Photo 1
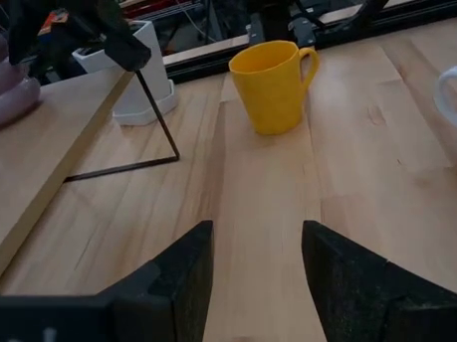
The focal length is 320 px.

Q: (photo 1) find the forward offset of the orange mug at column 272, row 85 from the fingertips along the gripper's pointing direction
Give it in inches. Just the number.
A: 12
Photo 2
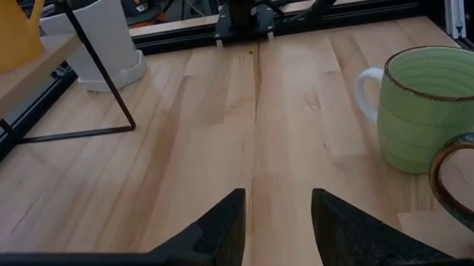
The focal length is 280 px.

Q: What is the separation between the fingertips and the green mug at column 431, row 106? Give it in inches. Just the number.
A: 7
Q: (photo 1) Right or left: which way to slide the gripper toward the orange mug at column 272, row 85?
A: right
